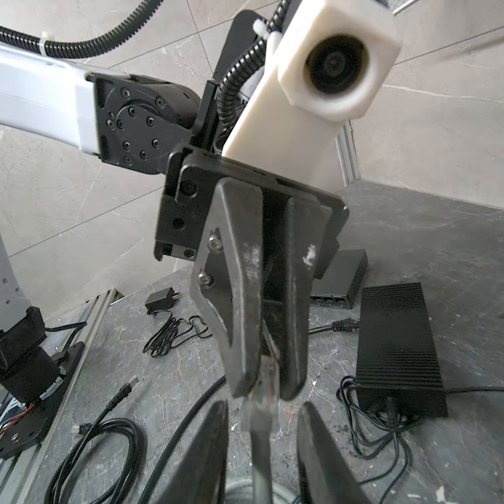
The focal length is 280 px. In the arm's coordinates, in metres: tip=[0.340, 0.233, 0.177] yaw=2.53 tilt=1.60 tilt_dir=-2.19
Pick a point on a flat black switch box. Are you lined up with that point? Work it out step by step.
Flat black switch box: pixel (342, 278)
Spot straight below the gripper: (260, 413)
Gap right in the image ~ 0.076 m
Gap up in the image ~ 0.275 m
Image right, in the arm's axes = (cos(yaw), sin(yaw)) = (cos(2.53), sin(2.53)) = (-0.819, 0.574)
Image up, in the arm's axes = (-sin(yaw), cos(yaw)) = (-0.574, -0.819)
Move = gap right * image right + gap up * image up = 0.076 * (-0.819, 0.574) + 0.275 * (-0.574, -0.819) = (-0.220, -0.182) m
Goal = tip + move = (0.340, 0.233) + (-0.220, -0.182) = (0.120, 0.051) m
Distance to move = sqrt((-0.220)**2 + (-0.182)**2) = 0.286 m
Lined up (within 0.02 m)? 0.286 >= 0.02, so no
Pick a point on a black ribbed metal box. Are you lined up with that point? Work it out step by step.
Black ribbed metal box: pixel (396, 344)
Spot straight below the gripper: (260, 413)
Gap right in the image ~ 0.093 m
Gap up in the image ~ 0.141 m
Image right, in the arm's axes = (cos(yaw), sin(yaw)) = (cos(2.53), sin(2.53)) = (-0.819, 0.574)
Image up, in the arm's axes = (-sin(yaw), cos(yaw)) = (-0.574, -0.819)
Move = gap right * image right + gap up * image up = 0.093 * (-0.819, 0.574) + 0.141 * (-0.574, -0.819) = (-0.157, -0.062) m
Goal = tip + move = (0.340, 0.233) + (-0.157, -0.062) = (0.183, 0.171) m
Distance to move = sqrt((-0.157)**2 + (-0.062)**2) = 0.169 m
Lined up (within 0.02 m)? 0.169 >= 0.02, so no
